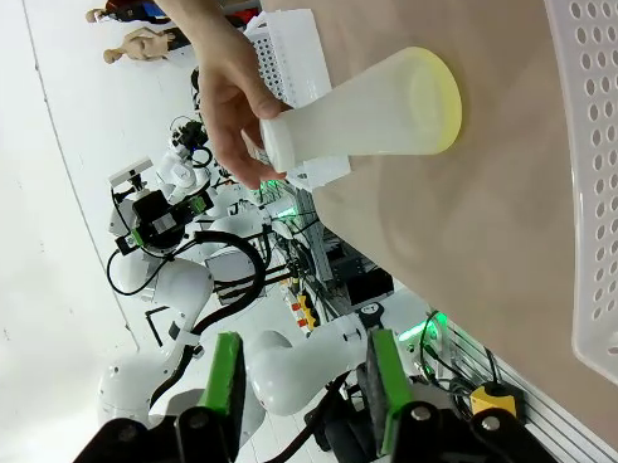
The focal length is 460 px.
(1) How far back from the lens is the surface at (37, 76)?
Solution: about 389.9 cm
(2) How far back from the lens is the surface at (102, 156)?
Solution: about 436.1 cm
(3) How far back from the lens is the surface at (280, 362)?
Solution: about 81.9 cm
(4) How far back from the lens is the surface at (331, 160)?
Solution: about 70.9 cm
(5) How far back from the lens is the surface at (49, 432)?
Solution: about 400.7 cm
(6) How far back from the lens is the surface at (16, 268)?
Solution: about 412.1 cm
